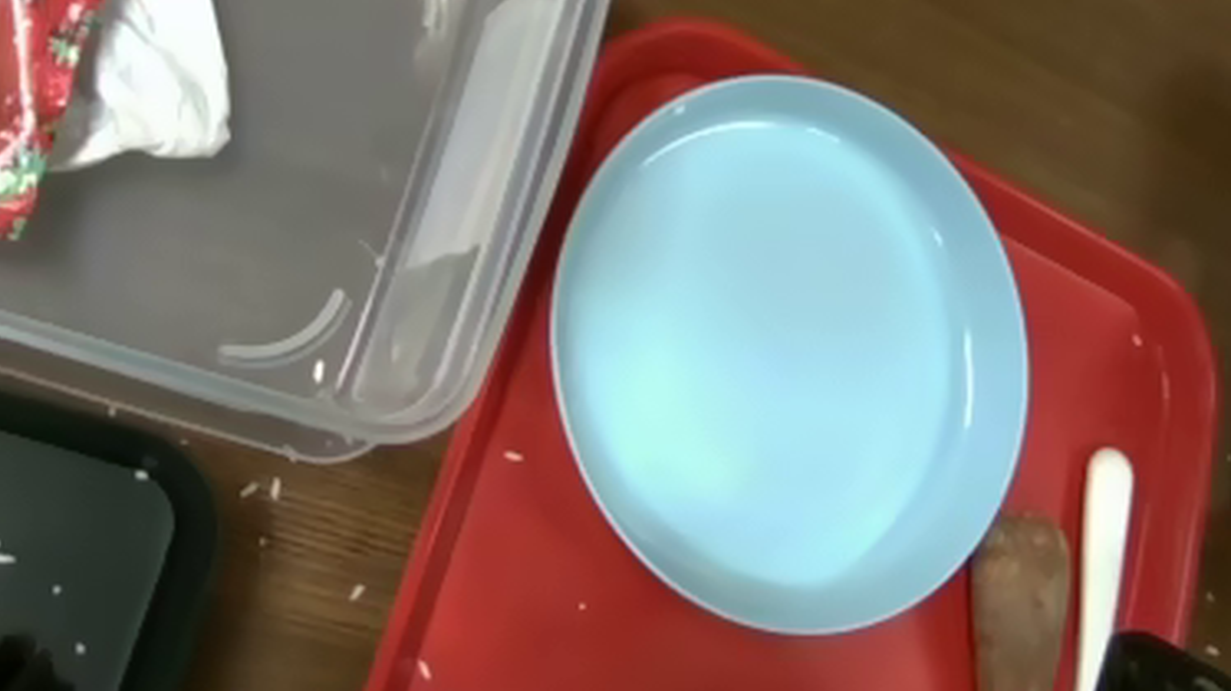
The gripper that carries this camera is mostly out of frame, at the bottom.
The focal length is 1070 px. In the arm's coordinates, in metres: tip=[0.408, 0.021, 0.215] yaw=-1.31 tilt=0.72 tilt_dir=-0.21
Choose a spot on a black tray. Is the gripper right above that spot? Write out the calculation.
Black tray: at (93, 498)
Where the gripper would land: (281, 554)
Error right in the picture ~ -0.050 m
Error up in the picture ~ 0.015 m
Picture right, in the arm's axes = (cos(yaw), sin(yaw)) = (cos(-1.31), sin(-1.31)) = (0.258, -0.966)
Picture up, in the arm's axes = (-sin(yaw), cos(yaw)) = (0.966, 0.258)
Move = error right * picture right + error up * picture up = -0.050 * (0.258, -0.966) + 0.015 * (0.966, 0.258) = (0.002, 0.052) m
Target = tip + move = (0.408, 0.021) + (0.002, 0.052) = (0.410, 0.073) m
Length of the move = sqrt(0.002**2 + 0.052**2) = 0.052 m
Lined up (within 0.02 m)? 0.052 >= 0.02, so no
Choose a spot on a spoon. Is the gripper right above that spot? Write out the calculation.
Spoon: at (1110, 482)
Where the gripper would land: (281, 554)
Error right in the picture ~ 0.308 m
Error up in the picture ~ 0.025 m
Picture right, in the arm's axes = (cos(yaw), sin(yaw)) = (cos(-1.31), sin(-1.31)) = (0.258, -0.966)
Picture up, in the arm's axes = (-sin(yaw), cos(yaw)) = (0.966, 0.258)
Move = error right * picture right + error up * picture up = 0.308 * (0.258, -0.966) + 0.025 * (0.966, 0.258) = (0.104, -0.291) m
Target = tip + move = (0.408, 0.021) + (0.104, -0.291) = (0.512, -0.270) m
Length of the move = sqrt(0.104**2 + (-0.291)**2) = 0.309 m
Lined up (within 0.02 m)? 0.309 >= 0.02, so no
